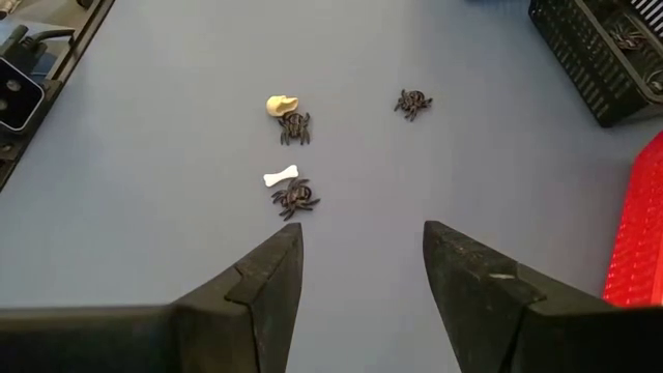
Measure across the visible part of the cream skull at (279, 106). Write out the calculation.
True size ≈ 2.5 cm
Endpoints: (265, 106), (297, 106)
Size in the image = 297 - 265 = 32 px
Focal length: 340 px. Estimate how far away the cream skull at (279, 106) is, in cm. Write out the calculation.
Distance = focal length · true size / size in the image = 340 · 2.5 / 32 = 26.6 cm
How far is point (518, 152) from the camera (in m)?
0.249
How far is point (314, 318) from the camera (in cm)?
20.7
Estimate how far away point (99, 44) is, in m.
0.318
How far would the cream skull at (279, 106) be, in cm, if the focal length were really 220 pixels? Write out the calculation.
Distance = focal length · true size / size in the image = 220 · 2.5 / 32 = 17.2 cm
